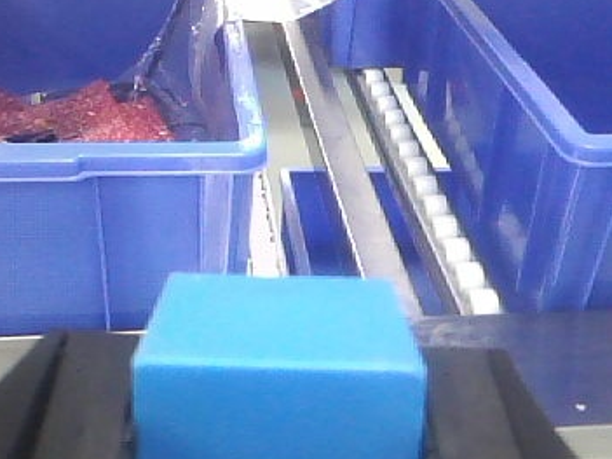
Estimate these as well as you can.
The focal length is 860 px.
Not the pixel distance, the real one: how far is the spot at pixel <180, 358> from the spot at pixel <75, 154>, in millimetres? Return JSON. Answer: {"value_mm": 446}
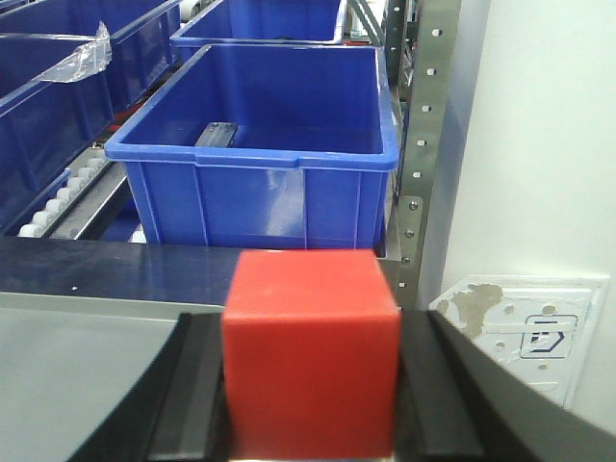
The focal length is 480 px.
Not the pixel distance, the real one: how far is the shelf near <423, 115> from the spot at pixel <478, 88>, in millimetres? Return JSON. Answer: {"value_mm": 126}
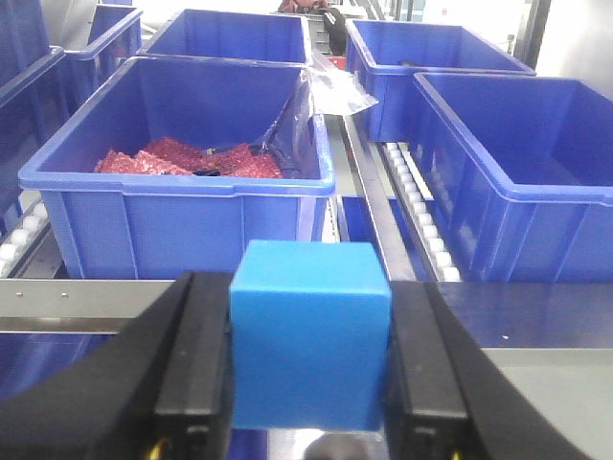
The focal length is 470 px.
Not the pixel distance, the real one: how far is the shelf near <419, 216> from the spot at pixel <107, 36>, in millimetres? Return JSON. Answer: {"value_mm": 782}
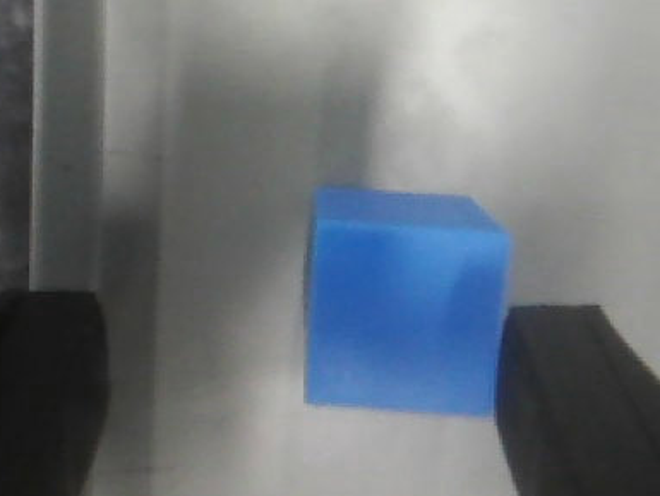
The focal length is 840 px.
Not the pixel distance, the real one: how far is the spot at pixel <275, 30> from the blue block near <407, 299>, in millimetres? Return JSON. Answer: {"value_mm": 64}
